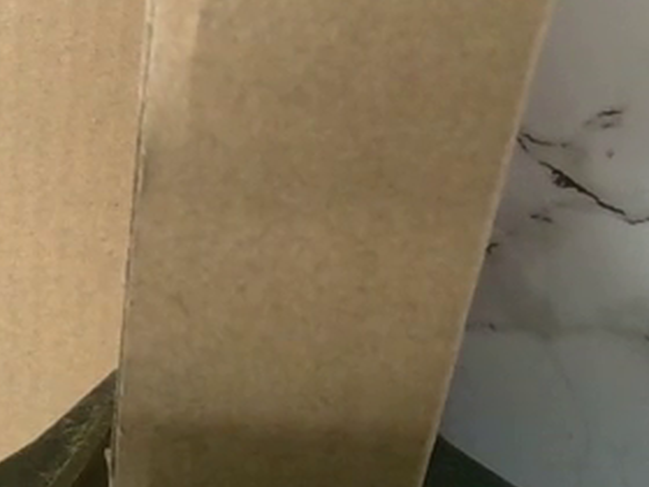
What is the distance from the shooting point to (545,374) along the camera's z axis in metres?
0.13

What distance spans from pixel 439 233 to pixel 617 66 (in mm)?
52

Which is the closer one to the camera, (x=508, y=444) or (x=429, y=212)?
(x=429, y=212)

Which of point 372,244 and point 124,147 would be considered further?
point 124,147

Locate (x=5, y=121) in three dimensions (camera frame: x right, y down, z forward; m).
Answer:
(-0.049, -0.018, 0.137)

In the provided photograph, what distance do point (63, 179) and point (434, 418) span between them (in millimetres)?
83

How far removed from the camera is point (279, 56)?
0.221 feet

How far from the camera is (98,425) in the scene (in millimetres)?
115

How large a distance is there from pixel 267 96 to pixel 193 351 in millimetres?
23

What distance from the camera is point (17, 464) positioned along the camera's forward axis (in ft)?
0.33

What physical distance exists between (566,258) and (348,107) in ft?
0.20

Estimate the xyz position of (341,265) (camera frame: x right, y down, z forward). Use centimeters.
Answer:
(0.1, 0.2, 7.4)

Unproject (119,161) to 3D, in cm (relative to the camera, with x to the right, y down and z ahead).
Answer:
(-3.2, -1.3, 13.9)

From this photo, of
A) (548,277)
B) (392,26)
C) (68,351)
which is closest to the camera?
(392,26)

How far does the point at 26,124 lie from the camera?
5.39 inches

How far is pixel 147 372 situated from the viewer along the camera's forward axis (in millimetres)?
78

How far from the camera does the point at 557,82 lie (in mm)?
118

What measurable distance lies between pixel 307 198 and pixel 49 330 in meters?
0.09

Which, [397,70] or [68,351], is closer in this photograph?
[397,70]

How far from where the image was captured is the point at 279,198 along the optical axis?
0.235 ft

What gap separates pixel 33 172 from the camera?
0.460 feet

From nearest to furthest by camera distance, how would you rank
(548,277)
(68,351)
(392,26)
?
(392,26) < (548,277) < (68,351)
